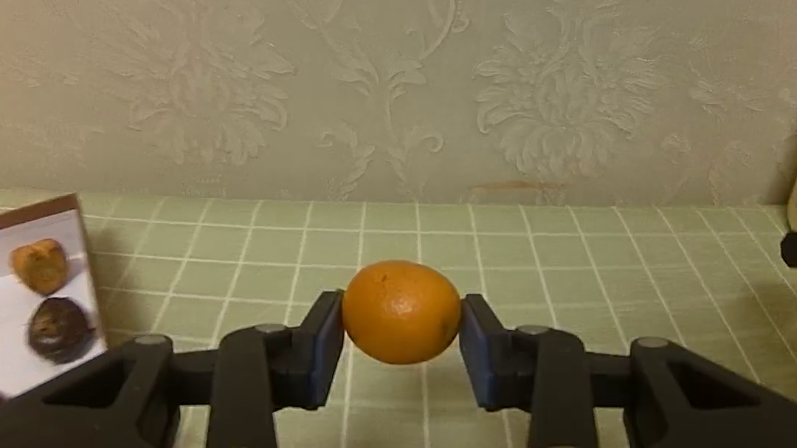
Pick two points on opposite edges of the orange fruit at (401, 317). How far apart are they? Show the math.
Actual span ≈ 2.8 cm
Edge pixels: (401, 260), (401, 364)
Apparent span = 364 - 260 = 104 px
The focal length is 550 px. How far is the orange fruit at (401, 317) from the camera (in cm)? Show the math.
Distance from the camera = focal length * actual span / apparent span = 550 * 2.8 / 104 = 14.8 cm
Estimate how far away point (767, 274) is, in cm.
33.0
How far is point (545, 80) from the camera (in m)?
0.382
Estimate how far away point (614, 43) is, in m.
0.369
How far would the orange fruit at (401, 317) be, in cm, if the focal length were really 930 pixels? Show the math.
Distance from the camera = focal length * actual span / apparent span = 930 * 2.8 / 104 = 25.0 cm
